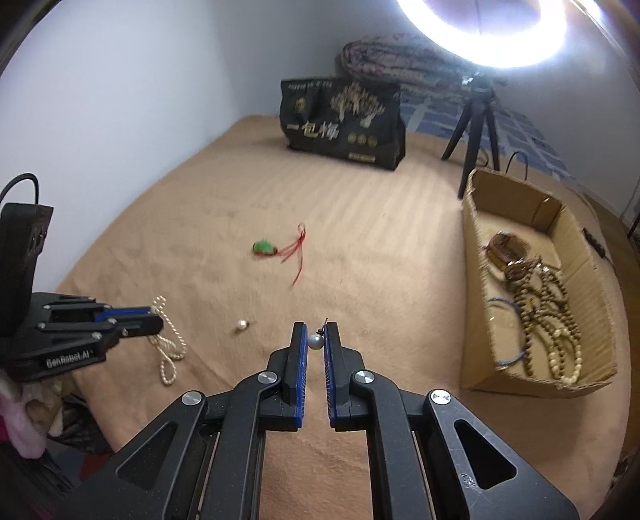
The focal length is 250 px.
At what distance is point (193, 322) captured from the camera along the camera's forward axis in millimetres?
231

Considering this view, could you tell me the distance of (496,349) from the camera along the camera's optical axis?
0.165m

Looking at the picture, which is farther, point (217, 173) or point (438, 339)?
point (217, 173)

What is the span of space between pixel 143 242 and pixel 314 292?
0.989 feet

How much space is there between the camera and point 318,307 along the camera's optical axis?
226 millimetres

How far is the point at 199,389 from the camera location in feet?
0.608

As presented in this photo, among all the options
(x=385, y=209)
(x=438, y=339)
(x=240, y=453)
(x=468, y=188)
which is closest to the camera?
(x=240, y=453)

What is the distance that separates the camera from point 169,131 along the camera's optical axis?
1.468 ft

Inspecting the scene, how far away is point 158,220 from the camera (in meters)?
0.360

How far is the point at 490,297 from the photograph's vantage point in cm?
20.0

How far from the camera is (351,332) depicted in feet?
0.677

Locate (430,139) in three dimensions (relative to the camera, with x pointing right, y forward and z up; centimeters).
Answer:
(25.8, 45.3, 28.2)

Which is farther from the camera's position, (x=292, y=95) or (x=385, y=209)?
(x=292, y=95)

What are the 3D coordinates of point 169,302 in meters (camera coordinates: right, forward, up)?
(-0.171, 0.251, -0.042)

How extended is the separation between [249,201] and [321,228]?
13.3cm

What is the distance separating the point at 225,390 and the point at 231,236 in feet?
0.633

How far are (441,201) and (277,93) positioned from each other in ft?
2.304
